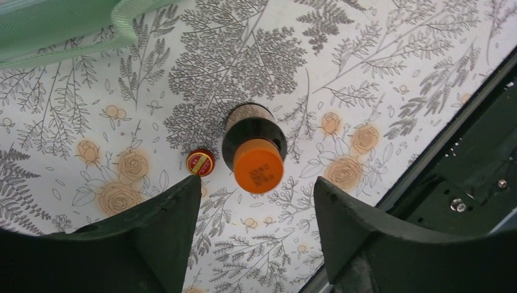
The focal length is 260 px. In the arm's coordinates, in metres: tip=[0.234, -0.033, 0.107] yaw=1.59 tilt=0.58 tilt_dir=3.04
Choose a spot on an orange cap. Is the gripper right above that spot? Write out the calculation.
Orange cap: at (253, 143)
Spot straight below the gripper: (255, 182)
Error right in the picture ≈ -0.002 m
Error up in the picture ≈ 0.021 m
Picture right, in the arm's axes = (cos(yaw), sin(yaw)) = (cos(1.59), sin(1.59)) = (-0.019, 1.000)
Picture up, in the arm's axes = (-sin(yaw), cos(yaw)) = (-1.000, -0.019)
Move = error right × picture right + error up × picture up = -0.002 × (-0.019, 1.000) + 0.021 × (-1.000, -0.019) = (-0.021, -0.002) m
Goal = tip + move = (0.234, -0.033) + (-0.021, -0.002) = (0.213, -0.035) m
Distance to move = √((-0.021)² + (-0.002)²) = 0.021 m
Lined up (within 0.02 m)? 0.021 ≥ 0.02, so no
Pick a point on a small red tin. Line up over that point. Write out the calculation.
Small red tin: at (201, 163)
Spot straight below the gripper: (255, 182)
Error right in the picture ≈ -0.043 m
Error up in the picture ≈ -0.020 m (measured in the arm's xy plane; from this camera angle, the point appears above the landing spot)
Picture right, in the arm's axes = (cos(yaw), sin(yaw)) = (cos(1.59), sin(1.59)) = (-0.019, 1.000)
Picture up, in the arm's axes = (-sin(yaw), cos(yaw)) = (-1.000, -0.019)
Move = error right × picture right + error up × picture up = -0.043 × (-0.019, 1.000) + (-0.020) × (-1.000, -0.019) = (0.021, -0.043) m
Goal = tip + move = (0.234, -0.033) + (0.021, -0.043) = (0.255, -0.076) m
Distance to move = √(0.021² + (-0.043)²) = 0.048 m
Lined up already (within 0.02 m)? 0.048 ≥ 0.02, so no
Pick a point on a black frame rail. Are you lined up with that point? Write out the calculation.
Black frame rail: at (475, 153)
Spot straight below the gripper: (255, 182)
Error right in the picture ≈ 0.234 m
Error up in the picture ≈ -0.019 m (measured in the arm's xy plane; from this camera angle, the point appears above the landing spot)
Picture right, in the arm's axes = (cos(yaw), sin(yaw)) = (cos(1.59), sin(1.59)) = (-0.019, 1.000)
Picture up, in the arm's axes = (-sin(yaw), cos(yaw)) = (-1.000, -0.019)
Move = error right × picture right + error up × picture up = 0.234 × (-0.019, 1.000) + (-0.019) × (-1.000, -0.019) = (0.015, 0.234) m
Goal = tip + move = (0.234, -0.033) + (0.015, 0.234) = (0.249, 0.201) m
Distance to move = √(0.015² + 0.234²) = 0.234 m
Lined up (within 0.02 m)? 0.234 ≥ 0.02, so no
